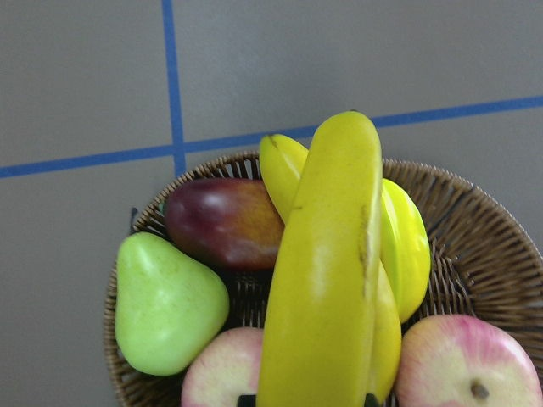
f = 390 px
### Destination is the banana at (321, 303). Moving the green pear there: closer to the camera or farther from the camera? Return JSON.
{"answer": "closer"}

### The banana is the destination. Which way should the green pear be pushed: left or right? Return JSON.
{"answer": "right"}

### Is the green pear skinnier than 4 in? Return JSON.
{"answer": true}

